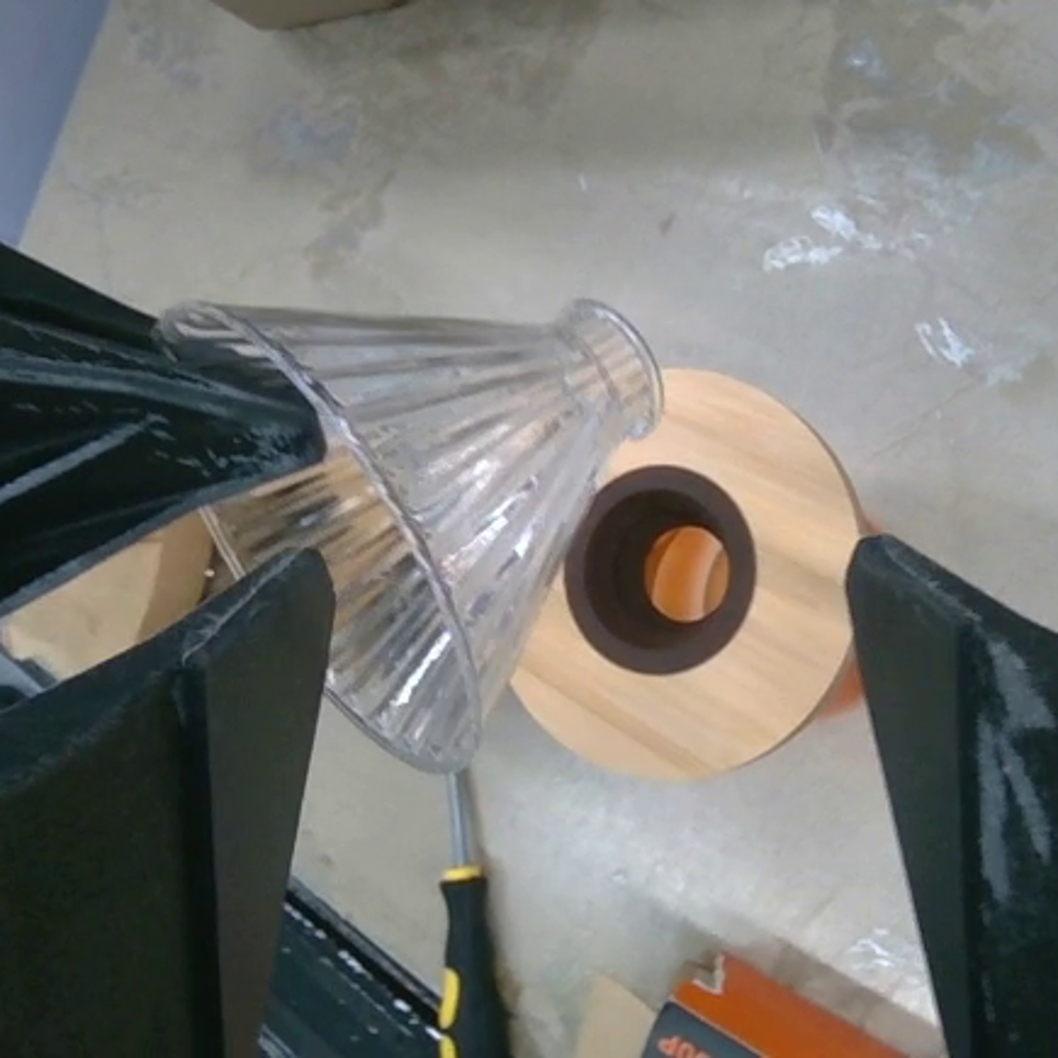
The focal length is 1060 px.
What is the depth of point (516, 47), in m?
0.540
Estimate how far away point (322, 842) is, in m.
0.534
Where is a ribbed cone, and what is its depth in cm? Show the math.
Location: (482, 412)
Opposite edges: (409, 320), (412, 763)
Size in pixels = √((412 − 409)² + (763 − 320)²) = 443 px
True size ≈ 8.4 cm
Distance from the camera = focal length × true size ÷ size in pixels = 1060 × 8.4 ÷ 443 = 20.1 cm
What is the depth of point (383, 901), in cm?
51.1
